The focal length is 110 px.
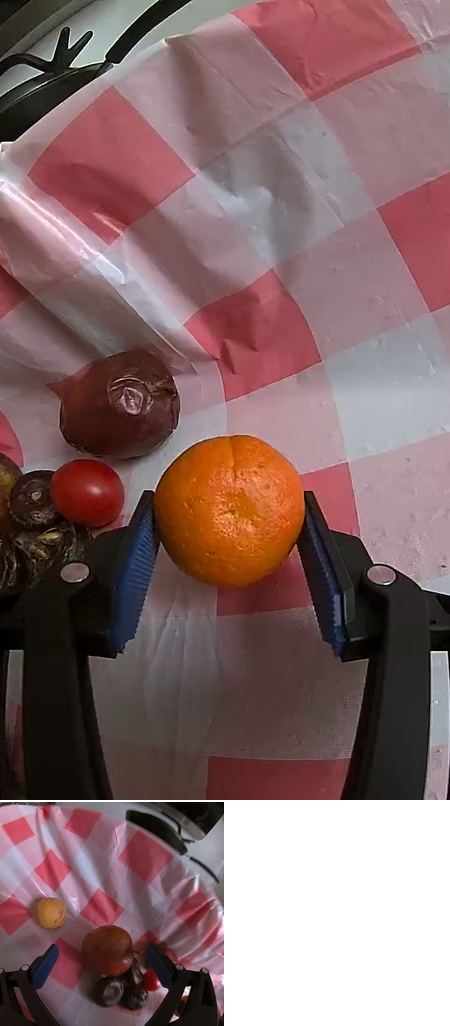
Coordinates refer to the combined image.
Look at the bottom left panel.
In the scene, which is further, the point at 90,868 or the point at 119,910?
the point at 119,910

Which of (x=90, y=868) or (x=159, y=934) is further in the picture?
(x=159, y=934)

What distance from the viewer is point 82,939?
15.5 centimetres

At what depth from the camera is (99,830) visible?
11.4 centimetres

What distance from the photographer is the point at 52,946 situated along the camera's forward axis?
3.68 inches

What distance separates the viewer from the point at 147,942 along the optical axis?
189 millimetres

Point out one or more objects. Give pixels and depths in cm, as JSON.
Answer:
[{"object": "black pan", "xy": [154, 831], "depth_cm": 26.5}, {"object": "yellow round fruit", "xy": [51, 913], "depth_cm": 11.6}, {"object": "brown apple", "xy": [108, 950], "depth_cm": 10.3}, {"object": "dark fruits", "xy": [109, 990], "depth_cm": 9.9}, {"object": "tomato", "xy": [150, 980], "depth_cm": 12.9}]

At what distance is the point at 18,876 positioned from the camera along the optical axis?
10.4 cm

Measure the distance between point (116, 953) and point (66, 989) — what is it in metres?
0.08

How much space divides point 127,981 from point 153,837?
0.630 feet

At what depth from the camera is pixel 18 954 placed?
8.7 cm

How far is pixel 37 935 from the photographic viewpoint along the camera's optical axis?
0.397 ft

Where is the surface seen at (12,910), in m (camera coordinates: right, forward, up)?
(-0.151, 0.110, 0.005)

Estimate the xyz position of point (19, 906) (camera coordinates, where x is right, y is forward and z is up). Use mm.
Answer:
(-141, 117, 13)

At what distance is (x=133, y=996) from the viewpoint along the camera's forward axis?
107 mm

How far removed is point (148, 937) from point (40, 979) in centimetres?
17.8

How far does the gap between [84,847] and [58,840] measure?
0.05 metres
